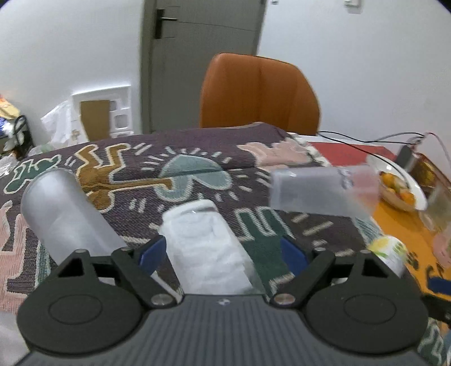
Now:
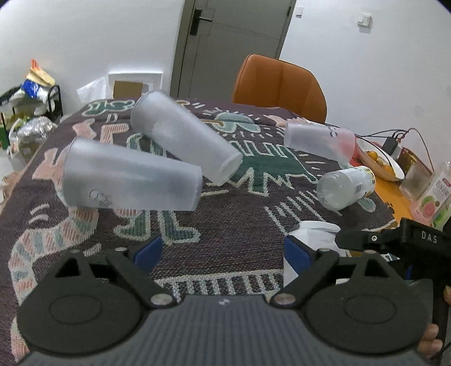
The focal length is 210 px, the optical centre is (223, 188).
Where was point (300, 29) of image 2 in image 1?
[277, 16]
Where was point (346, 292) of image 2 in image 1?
on the gripper
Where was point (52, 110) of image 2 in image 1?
[21, 143]
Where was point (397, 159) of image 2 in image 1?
[411, 171]
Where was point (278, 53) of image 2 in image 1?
[256, 46]
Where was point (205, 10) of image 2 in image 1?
[168, 9]
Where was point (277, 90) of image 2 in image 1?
[257, 94]
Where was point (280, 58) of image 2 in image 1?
[258, 53]
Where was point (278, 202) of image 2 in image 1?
hidden
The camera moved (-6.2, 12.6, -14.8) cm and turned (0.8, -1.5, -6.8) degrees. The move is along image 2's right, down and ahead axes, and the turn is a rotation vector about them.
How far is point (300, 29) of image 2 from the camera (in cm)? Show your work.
Same point in image 1: (277, 16)
Lens distortion: too large to triangulate
Estimated depth ~ 120.2 cm
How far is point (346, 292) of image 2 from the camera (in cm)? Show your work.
Same point in image 1: it moves with the camera, so can't triangulate
Estimated depth ~ 5.6 cm
